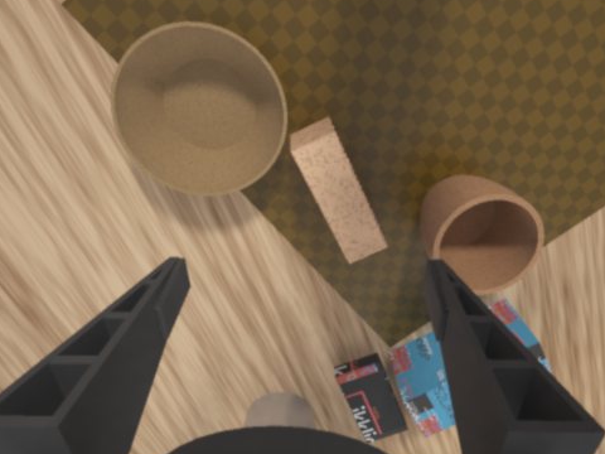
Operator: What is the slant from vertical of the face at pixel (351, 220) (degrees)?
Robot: About 90°.
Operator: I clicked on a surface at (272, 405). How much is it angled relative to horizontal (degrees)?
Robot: About 81°.
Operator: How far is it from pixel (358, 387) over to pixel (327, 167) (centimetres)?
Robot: About 20.2 centimetres.
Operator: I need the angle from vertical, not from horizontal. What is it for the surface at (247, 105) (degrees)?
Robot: About 89°.
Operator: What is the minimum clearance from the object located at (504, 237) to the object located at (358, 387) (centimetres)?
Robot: About 10.3 centimetres.
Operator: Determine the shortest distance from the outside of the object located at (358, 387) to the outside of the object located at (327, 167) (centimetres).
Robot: About 11.2 centimetres.
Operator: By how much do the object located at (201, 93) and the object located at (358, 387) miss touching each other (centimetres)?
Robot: About 18.1 centimetres.
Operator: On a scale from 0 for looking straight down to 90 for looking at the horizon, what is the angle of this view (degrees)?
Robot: About 25°.
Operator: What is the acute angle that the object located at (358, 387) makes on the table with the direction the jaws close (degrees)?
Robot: About 70°.
